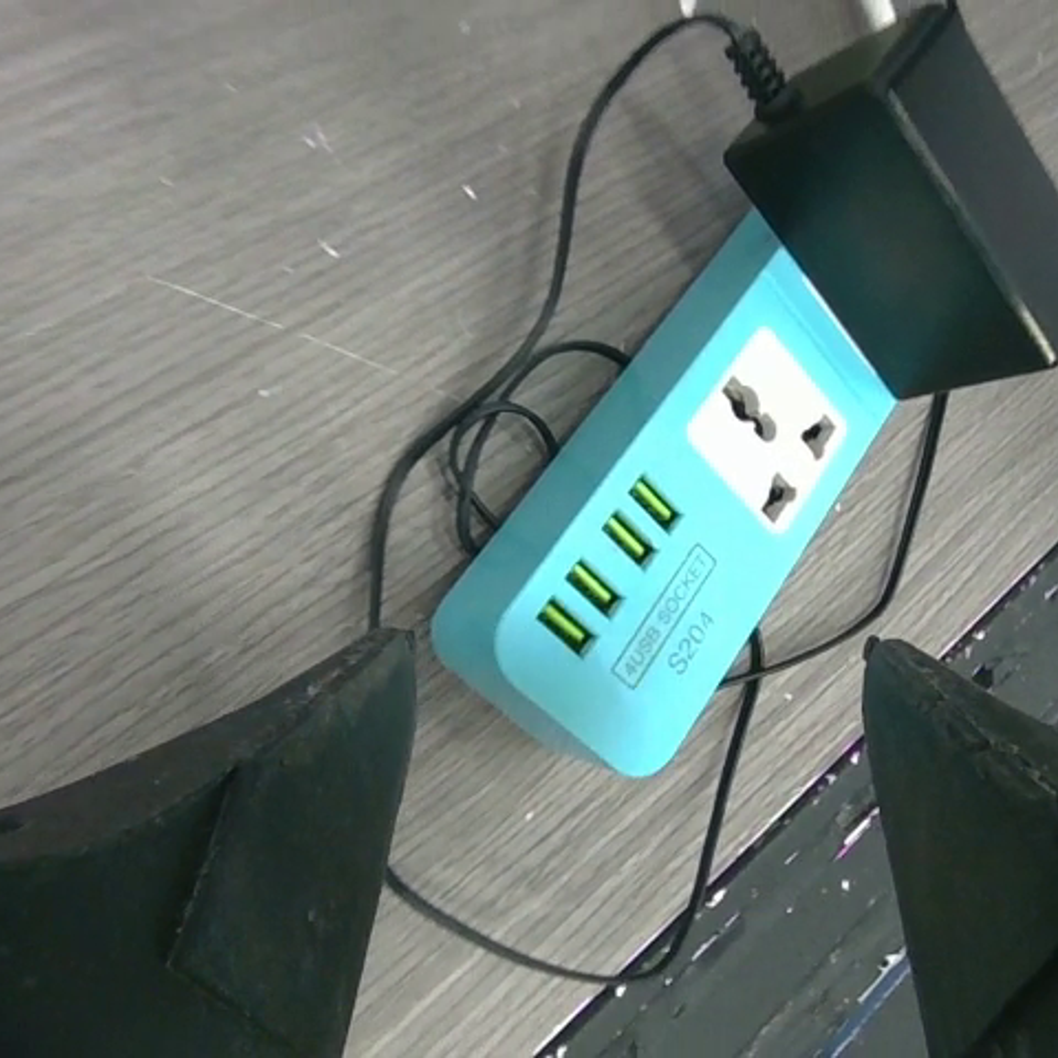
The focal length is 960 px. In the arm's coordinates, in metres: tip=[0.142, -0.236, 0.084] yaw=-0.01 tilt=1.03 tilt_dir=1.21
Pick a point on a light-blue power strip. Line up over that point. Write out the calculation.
Light-blue power strip: at (602, 607)
Where the gripper would land: (550, 640)
Error right in the image ≈ 0.012 m
Error up in the image ≈ 0.006 m
Image right, in the arm's axes = (cos(yaw), sin(yaw)) = (cos(-0.01), sin(-0.01)) = (1.000, -0.010)
Image up, in the arm's axes = (-sin(yaw), cos(yaw)) = (0.010, 1.000)
Move = error right · image right + error up · image up = 0.012 · (1.000, -0.010) + 0.006 · (0.010, 1.000) = (0.012, 0.006) m
Goal = tip + move = (0.142, -0.236) + (0.012, 0.006) = (0.154, -0.230) m
Distance to move = √(0.012² + 0.006²) = 0.013 m
Lined up already (within 0.02 m)? 0.013 < 0.02, so yes
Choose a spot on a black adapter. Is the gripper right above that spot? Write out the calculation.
Black adapter: at (895, 181)
Where the gripper would land: (550, 640)
Error right in the image ≈ 0.054 m
Error up in the image ≈ 0.087 m
Image right, in the arm's axes = (cos(yaw), sin(yaw)) = (cos(-0.01), sin(-0.01)) = (1.000, -0.010)
Image up, in the arm's axes = (-sin(yaw), cos(yaw)) = (0.010, 1.000)
Move = error right · image right + error up · image up = 0.054 · (1.000, -0.010) + 0.087 · (0.010, 1.000) = (0.055, 0.086) m
Goal = tip + move = (0.142, -0.236) + (0.055, 0.086) = (0.197, -0.150) m
Distance to move = √(0.055² + 0.086²) = 0.102 m
Lined up (within 0.02 m)? 0.102 ≥ 0.02, so no
